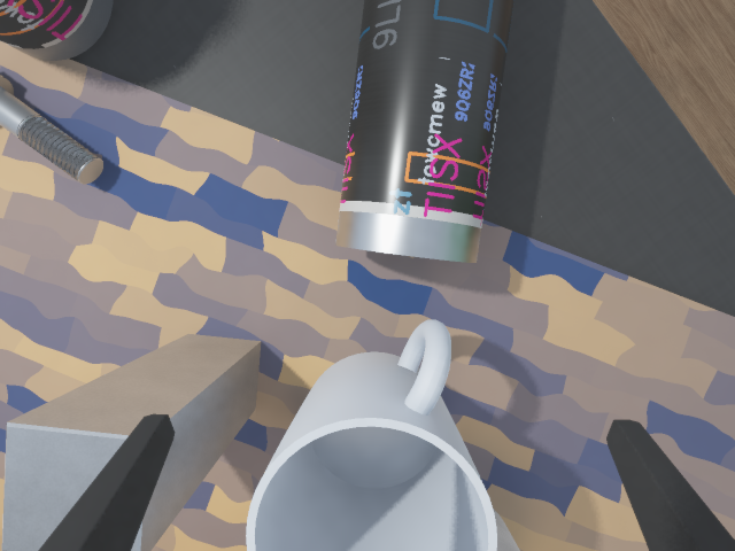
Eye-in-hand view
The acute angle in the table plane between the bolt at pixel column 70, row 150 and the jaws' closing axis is 36°.
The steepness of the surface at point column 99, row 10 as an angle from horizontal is 90°.
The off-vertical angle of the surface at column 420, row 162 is 88°.
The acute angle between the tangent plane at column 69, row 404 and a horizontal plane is 90°.
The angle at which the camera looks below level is 85°.
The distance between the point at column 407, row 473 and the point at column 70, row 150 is 9.3 inches.
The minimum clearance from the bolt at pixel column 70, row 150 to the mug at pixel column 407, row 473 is 6.1 inches.
